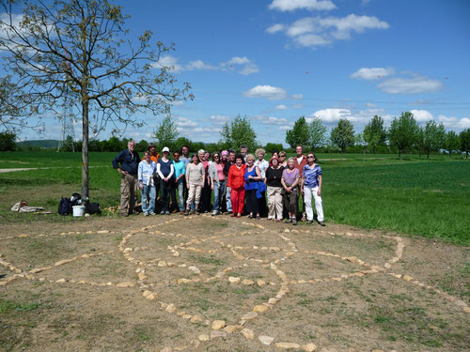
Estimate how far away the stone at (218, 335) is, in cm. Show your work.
Edge pixels: (210, 335), (226, 334)
True size: about 19.2 cm
Size in the image = sqrt((226 - 210)^2 + (335 - 334)^2) = 16 px
Focal length: about 350 px
Depth = focal length * true size / size in the image = 350 * 19.2 / 16 = 420.0 cm
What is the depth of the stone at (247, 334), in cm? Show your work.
Edge pixels: (240, 331), (254, 336)
True size: about 17.9 cm
Size in the image = sqrt((254 - 240)^2 + (336 - 331)^2) = 15 px
Depth = focal length * true size / size in the image = 350 * 17.9 / 15 = 417.7 cm
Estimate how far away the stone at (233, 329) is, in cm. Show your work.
Edge pixels: (224, 330), (242, 326)
True size: about 22.9 cm
Size in the image = sqrt((242 - 224)^2 + (330 - 326)^2) = 18 px
Depth = focal length * true size / size in the image = 350 * 22.9 / 18 = 445.3 cm
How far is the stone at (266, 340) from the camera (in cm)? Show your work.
Edge pixels: (258, 337), (273, 341)
True size: about 18.0 cm
Size in the image = sqrt((273 - 258)^2 + (341 - 337)^2) = 16 px
Depth = focal length * true size / size in the image = 350 * 18.0 / 16 = 393.8 cm
